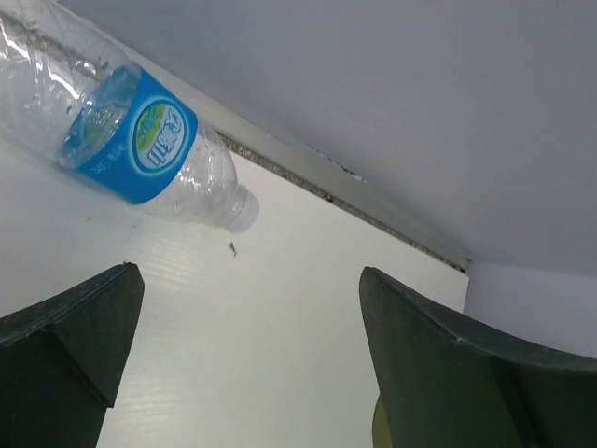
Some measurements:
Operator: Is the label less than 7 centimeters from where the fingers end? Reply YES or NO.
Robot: NO
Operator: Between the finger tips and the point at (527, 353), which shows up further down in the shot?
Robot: The point at (527, 353) is further down in the shot.
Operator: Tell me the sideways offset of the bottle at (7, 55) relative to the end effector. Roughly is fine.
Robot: Roughly 12 centimeters to the left.
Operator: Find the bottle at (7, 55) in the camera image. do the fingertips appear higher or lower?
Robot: In the camera image, the fingertips appear lower than the bottle at (7, 55).
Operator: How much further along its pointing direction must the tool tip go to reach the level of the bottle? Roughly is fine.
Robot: The bottle: 11 centimeters.
